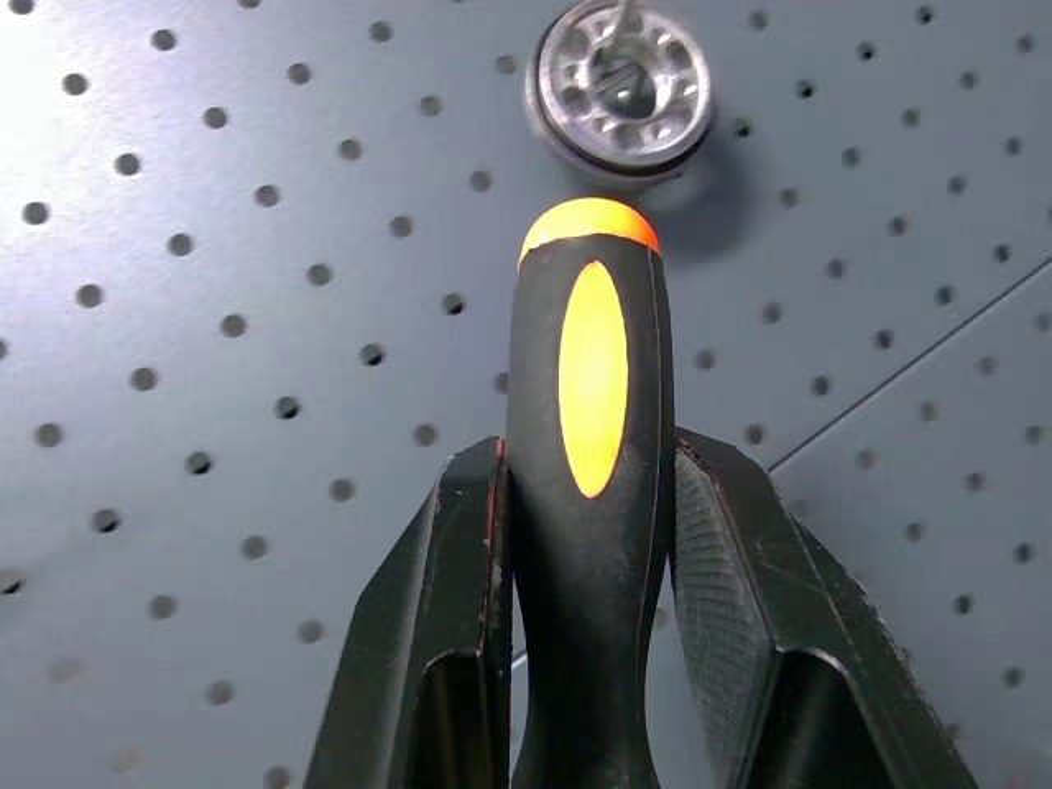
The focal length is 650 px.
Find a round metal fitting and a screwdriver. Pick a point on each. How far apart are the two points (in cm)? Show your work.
Round metal fitting: pixel (623, 84), depth ≈ 17.1 cm
Screwdriver: pixel (590, 364), depth ≈ 8.7 cm
Gap across the image ≈ 8.1 cm
Depth gap = 17.1 - 8.7 = 8.4 cm
Distance = √(gap across the image² + depth gap²) = √(8.1² + 8.4²) = 11.7 cm
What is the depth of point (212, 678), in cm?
16.7
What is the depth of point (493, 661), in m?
0.06
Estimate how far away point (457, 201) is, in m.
0.19
